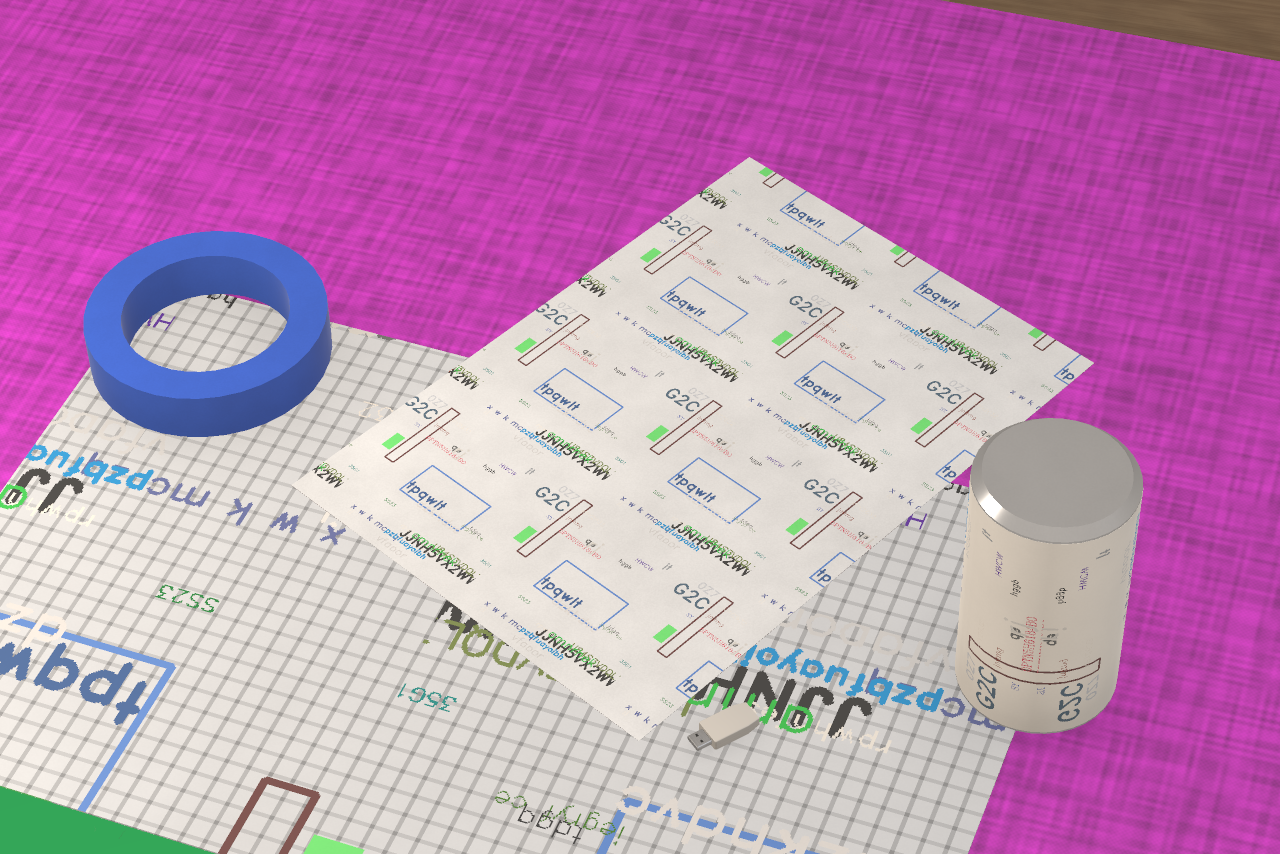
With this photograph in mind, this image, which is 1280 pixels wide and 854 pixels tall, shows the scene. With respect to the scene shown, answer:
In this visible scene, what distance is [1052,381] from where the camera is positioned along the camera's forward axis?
4.700ft

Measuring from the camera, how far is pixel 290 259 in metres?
1.46

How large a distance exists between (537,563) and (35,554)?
0.707 ft

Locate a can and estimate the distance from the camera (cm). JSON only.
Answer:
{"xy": [1046, 573], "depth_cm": 121.8}

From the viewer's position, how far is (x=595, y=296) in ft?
4.84

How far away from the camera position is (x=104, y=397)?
4.702 feet

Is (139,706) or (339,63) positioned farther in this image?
(339,63)

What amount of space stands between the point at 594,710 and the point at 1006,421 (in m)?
0.24

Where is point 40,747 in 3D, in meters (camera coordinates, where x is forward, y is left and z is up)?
(1.296, 0.243, -0.130)

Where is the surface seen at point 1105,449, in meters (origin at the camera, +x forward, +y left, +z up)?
(1.233, -0.180, -0.009)

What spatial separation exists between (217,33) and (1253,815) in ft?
2.23

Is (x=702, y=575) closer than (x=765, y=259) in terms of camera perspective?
Yes

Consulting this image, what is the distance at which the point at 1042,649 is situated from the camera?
1249 millimetres

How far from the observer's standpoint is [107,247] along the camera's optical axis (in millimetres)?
1508

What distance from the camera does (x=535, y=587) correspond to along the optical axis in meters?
1.35

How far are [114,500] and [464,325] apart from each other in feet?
0.60

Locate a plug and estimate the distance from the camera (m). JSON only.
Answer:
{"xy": [724, 727], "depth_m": 1.290}

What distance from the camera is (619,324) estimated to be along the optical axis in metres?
1.46
